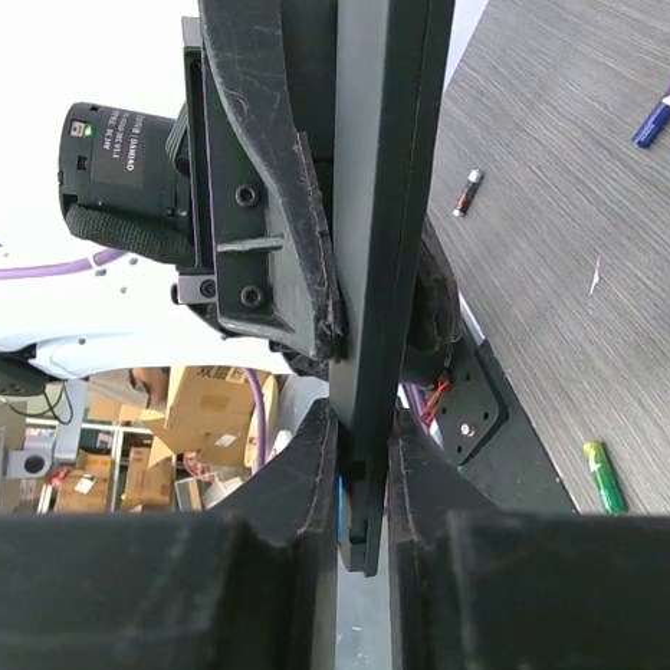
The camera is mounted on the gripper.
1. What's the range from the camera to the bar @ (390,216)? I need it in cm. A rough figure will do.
The distance from the camera to the bar @ (390,216) is 9 cm.
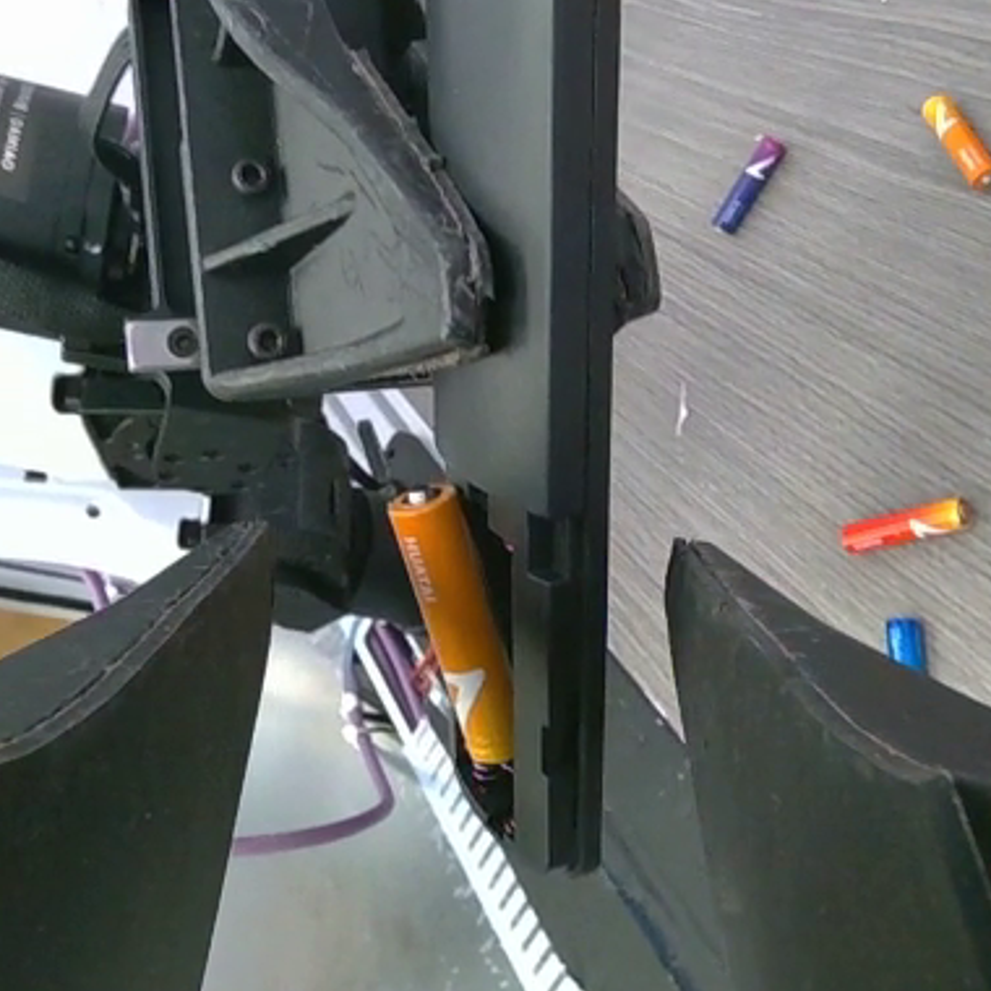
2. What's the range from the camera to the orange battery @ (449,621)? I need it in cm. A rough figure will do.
The distance from the camera to the orange battery @ (449,621) is 14 cm.
